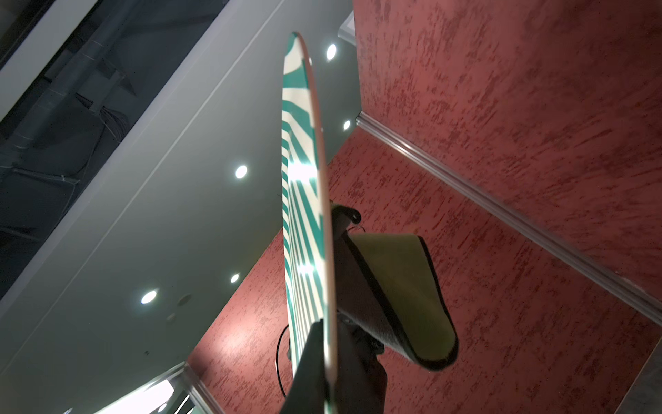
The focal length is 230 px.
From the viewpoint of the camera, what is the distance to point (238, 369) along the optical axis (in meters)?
0.774

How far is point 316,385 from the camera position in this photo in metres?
0.063

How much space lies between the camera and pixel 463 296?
692 millimetres

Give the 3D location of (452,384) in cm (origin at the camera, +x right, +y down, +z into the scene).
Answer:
(35.6, 47.9, 65.6)

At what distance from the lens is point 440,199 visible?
75.6cm

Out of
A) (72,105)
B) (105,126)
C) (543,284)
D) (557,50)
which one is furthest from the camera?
(105,126)

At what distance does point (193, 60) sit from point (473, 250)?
5.493ft

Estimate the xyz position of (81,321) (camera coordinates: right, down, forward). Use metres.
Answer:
(-1.849, 0.833, 1.747)

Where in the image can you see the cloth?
[404, 286]

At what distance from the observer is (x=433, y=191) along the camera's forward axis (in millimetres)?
764

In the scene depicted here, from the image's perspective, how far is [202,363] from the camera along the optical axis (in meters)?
0.801

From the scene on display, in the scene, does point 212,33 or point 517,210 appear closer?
point 517,210

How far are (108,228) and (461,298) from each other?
6.541 feet

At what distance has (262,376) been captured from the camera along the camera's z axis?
0.755 meters

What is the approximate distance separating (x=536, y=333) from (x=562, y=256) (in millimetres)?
213

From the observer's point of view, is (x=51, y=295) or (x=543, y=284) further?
(x=51, y=295)

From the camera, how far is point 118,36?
121.1cm

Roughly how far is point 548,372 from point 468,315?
0.220 meters
